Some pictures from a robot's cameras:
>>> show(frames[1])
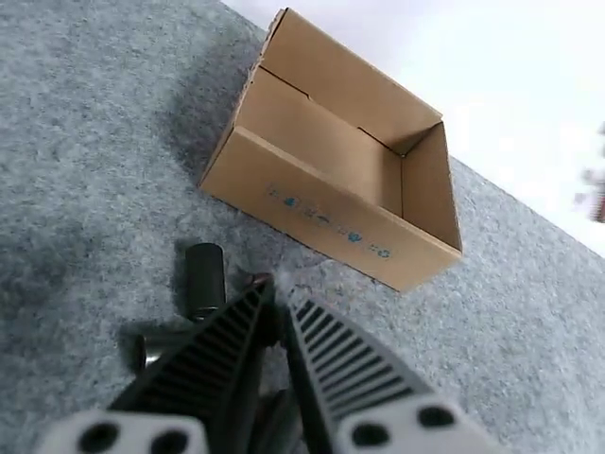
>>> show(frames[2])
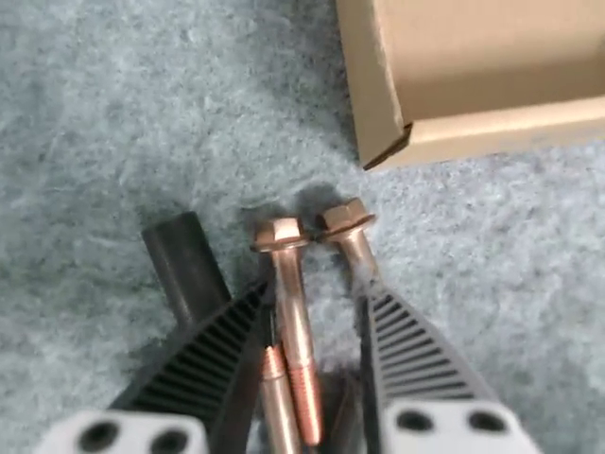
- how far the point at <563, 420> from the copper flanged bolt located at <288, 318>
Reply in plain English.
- Straight line: 9.9 centimeters.
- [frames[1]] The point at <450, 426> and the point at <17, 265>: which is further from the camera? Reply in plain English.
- That's the point at <17, 265>.
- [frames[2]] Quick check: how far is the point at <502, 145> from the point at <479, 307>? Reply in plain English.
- Just about 5.5 centimeters.
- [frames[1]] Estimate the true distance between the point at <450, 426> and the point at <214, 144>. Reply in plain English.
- The distance is about 22.5 centimeters.
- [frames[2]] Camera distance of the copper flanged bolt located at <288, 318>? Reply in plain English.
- It's roughly 13.3 centimeters from the lens.
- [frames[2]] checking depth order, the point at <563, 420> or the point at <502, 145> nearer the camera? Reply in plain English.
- Pretty sure it's the point at <502, 145>.
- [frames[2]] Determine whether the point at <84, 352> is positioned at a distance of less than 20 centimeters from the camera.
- Yes
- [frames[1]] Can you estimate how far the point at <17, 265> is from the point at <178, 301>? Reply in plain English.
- Roughly 6.4 centimeters.
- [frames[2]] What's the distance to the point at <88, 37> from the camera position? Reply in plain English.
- 14.1 centimeters.
